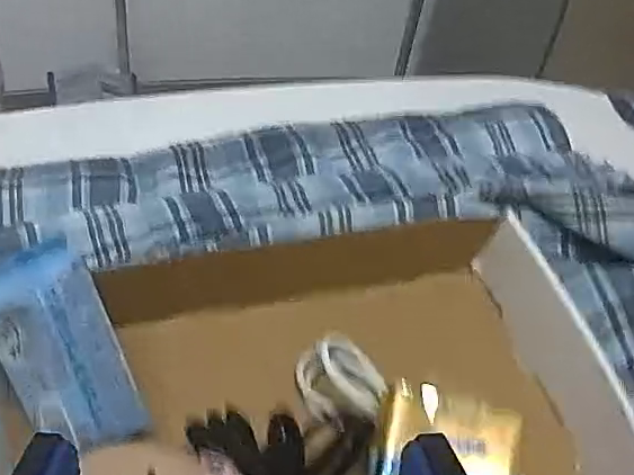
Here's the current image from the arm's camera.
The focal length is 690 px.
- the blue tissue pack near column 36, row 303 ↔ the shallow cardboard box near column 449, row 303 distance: 19.1 centimetres.
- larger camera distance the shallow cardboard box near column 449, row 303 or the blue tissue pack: The shallow cardboard box.
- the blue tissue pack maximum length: 7.3 centimetres.
